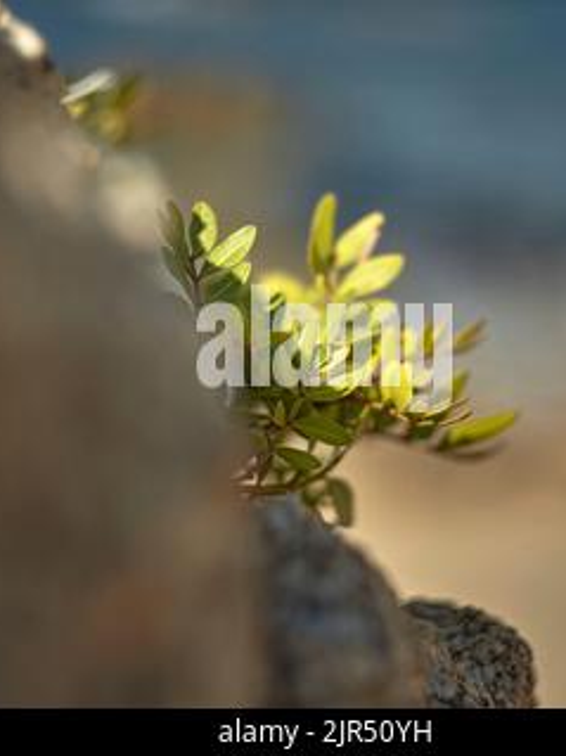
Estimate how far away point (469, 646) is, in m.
0.94
